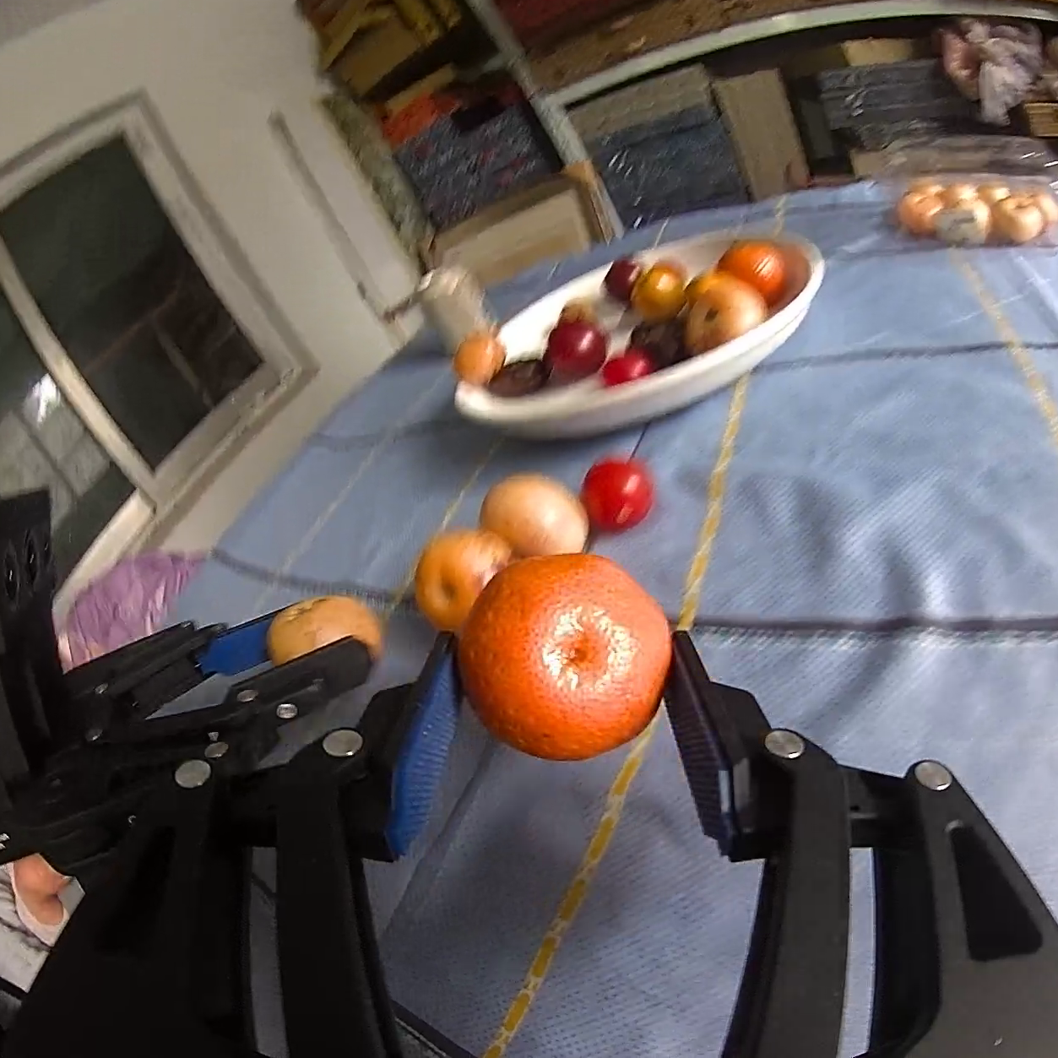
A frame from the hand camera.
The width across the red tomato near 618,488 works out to 3 centimeters.
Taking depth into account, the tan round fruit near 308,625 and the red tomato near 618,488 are 13 centimeters apart.
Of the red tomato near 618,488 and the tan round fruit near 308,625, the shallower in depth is the tan round fruit.
